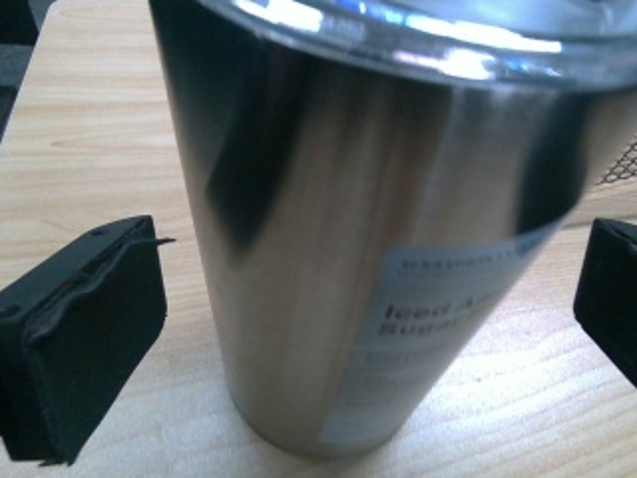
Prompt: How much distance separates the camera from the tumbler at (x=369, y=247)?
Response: 2.9 inches.

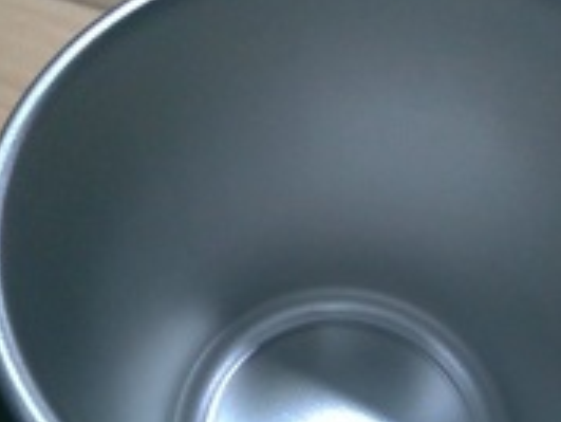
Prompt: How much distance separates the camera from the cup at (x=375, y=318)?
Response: 4.9 inches.

